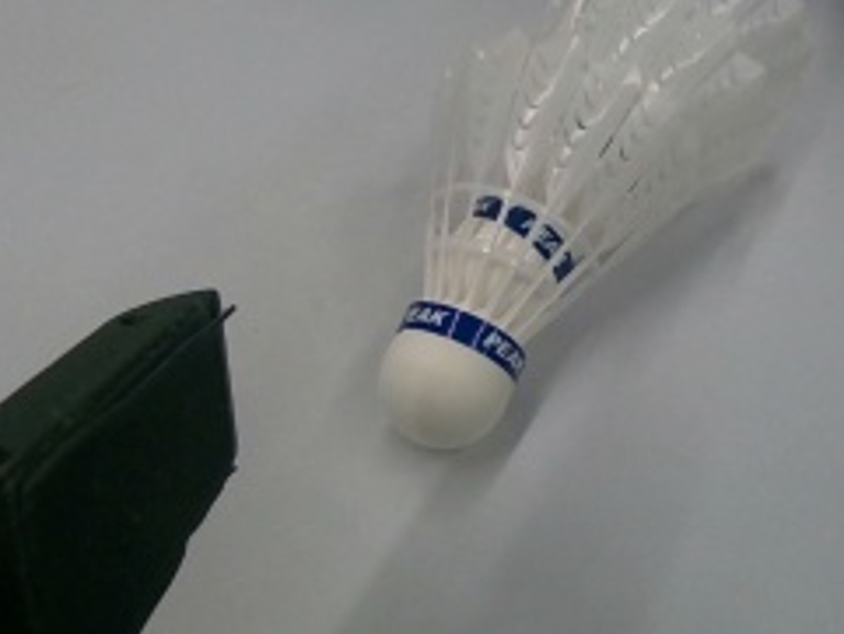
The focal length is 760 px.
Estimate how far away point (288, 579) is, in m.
0.138
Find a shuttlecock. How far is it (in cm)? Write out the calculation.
Location: (579, 204)
Edge pixels: (460, 73), (636, 244)
Size in the image = sqrt((636 - 460)^2 + (244 - 73)^2) = 245 px
Real size: about 5.2 cm
Depth = focal length * real size / size in the image = 760 * 5.2 / 245 = 16.1 cm
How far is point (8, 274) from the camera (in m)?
0.188
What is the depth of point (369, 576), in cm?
13.9
